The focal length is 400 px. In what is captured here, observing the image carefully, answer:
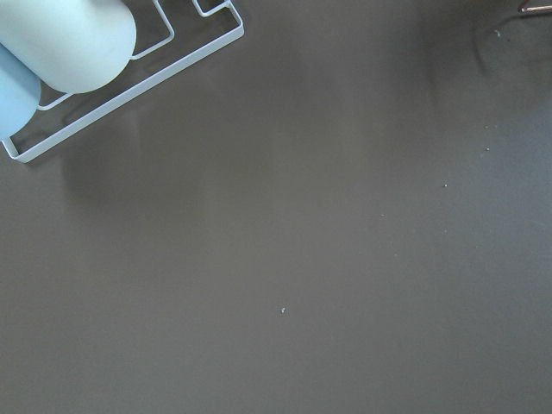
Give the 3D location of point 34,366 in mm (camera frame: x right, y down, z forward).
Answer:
(-201, 130, 332)

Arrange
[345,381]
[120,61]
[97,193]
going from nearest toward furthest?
[120,61]
[345,381]
[97,193]

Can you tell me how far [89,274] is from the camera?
0.340 m

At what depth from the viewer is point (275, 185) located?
346mm

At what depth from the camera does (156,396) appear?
0.327 metres

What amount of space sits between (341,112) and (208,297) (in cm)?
19.6

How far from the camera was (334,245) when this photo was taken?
338 millimetres

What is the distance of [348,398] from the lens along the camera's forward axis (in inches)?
12.70

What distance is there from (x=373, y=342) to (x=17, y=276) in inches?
11.99

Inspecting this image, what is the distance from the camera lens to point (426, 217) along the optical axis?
1.112ft

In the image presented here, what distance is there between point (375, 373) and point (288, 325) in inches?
3.14

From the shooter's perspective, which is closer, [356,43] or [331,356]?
[331,356]

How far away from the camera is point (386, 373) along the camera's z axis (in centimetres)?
32.4

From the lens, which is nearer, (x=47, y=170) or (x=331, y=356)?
(x=331, y=356)

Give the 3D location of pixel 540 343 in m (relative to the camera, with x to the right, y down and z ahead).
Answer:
(0.214, 0.109, 0.324)

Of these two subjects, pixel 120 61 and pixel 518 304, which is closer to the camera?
pixel 120 61

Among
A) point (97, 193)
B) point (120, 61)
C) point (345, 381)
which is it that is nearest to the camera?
point (120, 61)

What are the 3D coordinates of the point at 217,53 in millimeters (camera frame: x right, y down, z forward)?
(-53, -141, 362)

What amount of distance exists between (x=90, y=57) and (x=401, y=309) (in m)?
0.293

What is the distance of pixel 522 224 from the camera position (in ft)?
1.103

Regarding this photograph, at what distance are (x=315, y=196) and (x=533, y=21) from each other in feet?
0.833

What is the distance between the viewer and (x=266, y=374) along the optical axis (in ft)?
1.071

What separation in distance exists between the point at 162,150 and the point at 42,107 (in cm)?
11.3
